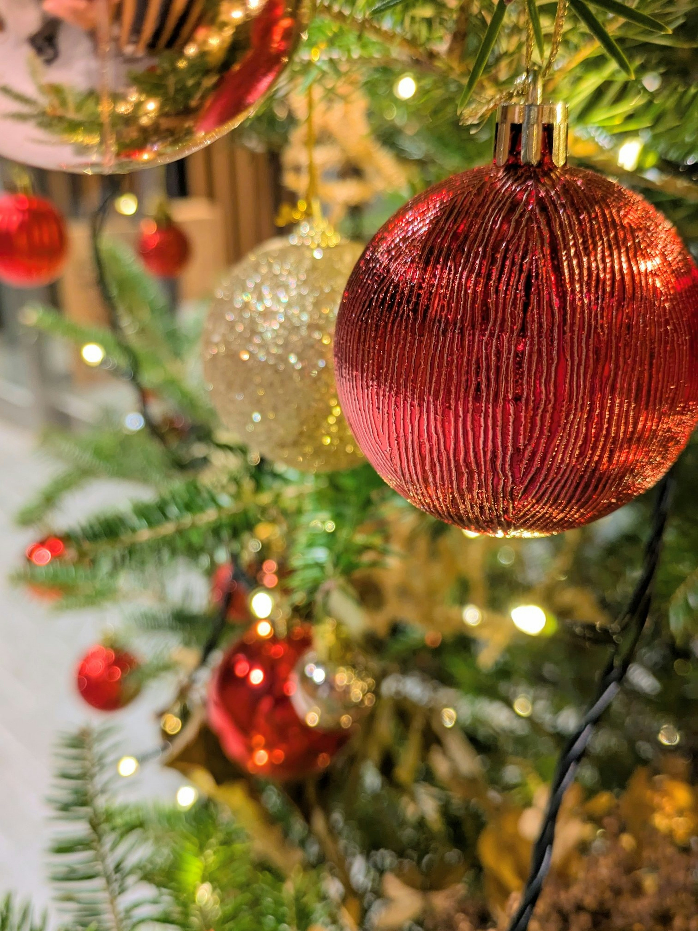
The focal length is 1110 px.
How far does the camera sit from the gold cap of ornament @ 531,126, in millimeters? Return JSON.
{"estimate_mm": 270}
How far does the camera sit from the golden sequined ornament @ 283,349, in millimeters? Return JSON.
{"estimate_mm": 350}
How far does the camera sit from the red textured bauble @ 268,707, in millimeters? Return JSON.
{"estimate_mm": 486}
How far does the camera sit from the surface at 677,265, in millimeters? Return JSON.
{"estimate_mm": 270}
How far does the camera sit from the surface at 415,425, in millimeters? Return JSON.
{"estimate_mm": 271}
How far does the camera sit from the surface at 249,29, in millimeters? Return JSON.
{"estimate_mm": 257}
